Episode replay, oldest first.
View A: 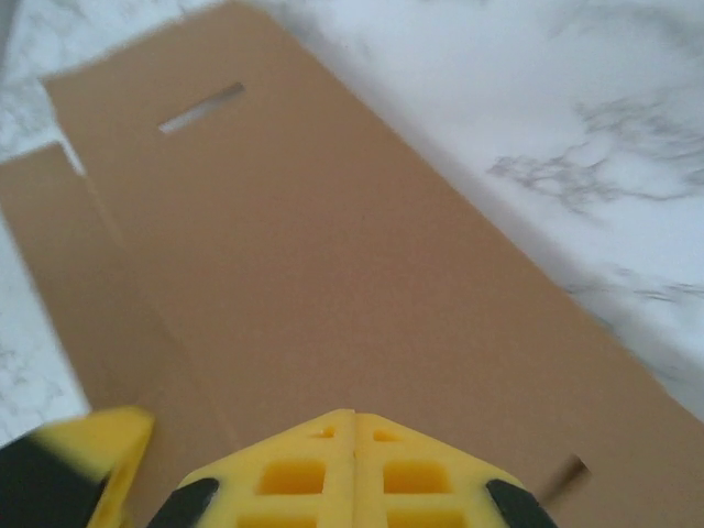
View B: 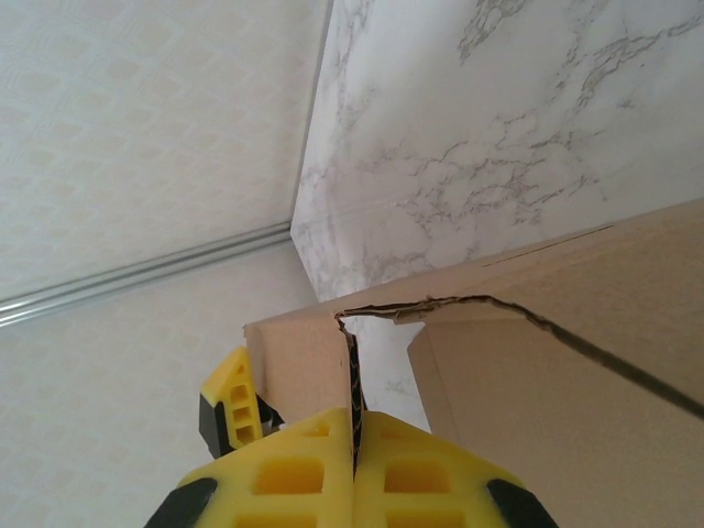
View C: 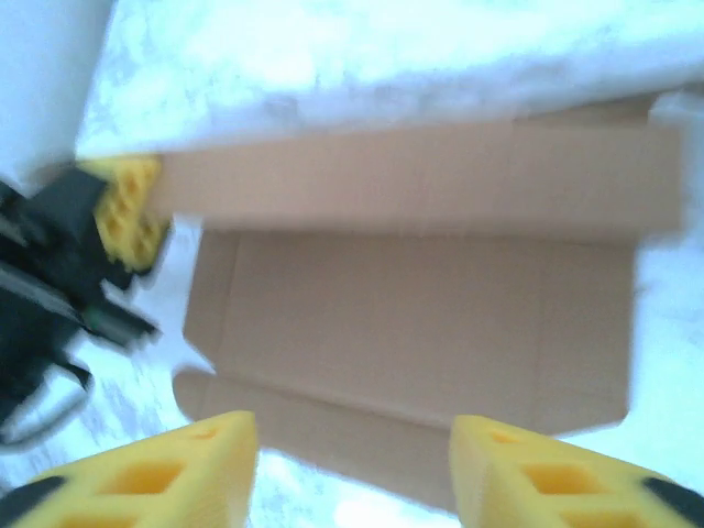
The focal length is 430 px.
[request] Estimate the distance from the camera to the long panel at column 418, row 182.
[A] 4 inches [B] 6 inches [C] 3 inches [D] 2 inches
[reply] [B] 6 inches
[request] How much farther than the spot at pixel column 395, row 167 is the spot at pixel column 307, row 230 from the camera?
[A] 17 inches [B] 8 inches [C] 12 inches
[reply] [B] 8 inches
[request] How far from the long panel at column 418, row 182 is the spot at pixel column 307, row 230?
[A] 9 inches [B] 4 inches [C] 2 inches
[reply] [A] 9 inches
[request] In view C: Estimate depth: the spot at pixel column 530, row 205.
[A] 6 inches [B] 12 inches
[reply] [A] 6 inches
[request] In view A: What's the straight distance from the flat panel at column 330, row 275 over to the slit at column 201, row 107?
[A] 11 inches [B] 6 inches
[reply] [B] 6 inches
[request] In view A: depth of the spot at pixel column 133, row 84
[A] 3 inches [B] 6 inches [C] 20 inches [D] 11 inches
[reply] [D] 11 inches
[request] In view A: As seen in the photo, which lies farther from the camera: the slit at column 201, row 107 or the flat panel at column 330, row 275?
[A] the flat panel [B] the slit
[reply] [B] the slit
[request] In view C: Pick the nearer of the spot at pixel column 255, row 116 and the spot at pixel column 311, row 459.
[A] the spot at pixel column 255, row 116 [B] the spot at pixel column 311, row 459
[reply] [B] the spot at pixel column 311, row 459
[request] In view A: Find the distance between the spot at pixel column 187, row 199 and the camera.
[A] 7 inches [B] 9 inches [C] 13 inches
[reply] [B] 9 inches
